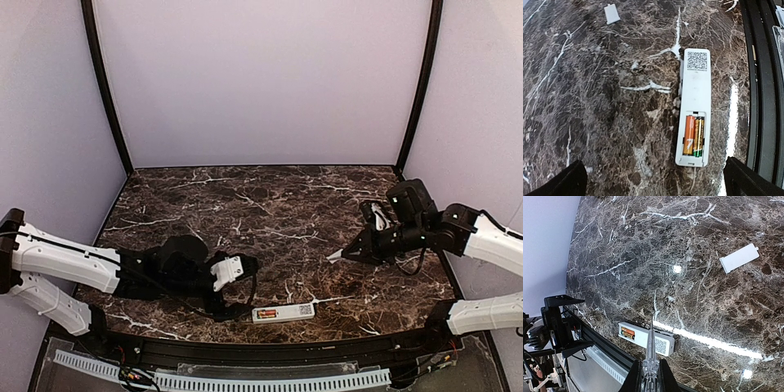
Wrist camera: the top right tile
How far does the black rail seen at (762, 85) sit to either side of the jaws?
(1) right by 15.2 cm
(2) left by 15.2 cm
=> 1
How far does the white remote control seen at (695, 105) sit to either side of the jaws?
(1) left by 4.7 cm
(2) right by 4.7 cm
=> 2
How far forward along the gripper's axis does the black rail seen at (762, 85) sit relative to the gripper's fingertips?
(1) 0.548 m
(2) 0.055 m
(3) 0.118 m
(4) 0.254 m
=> 3
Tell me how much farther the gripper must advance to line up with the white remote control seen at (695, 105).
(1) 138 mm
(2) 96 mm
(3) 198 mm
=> 2
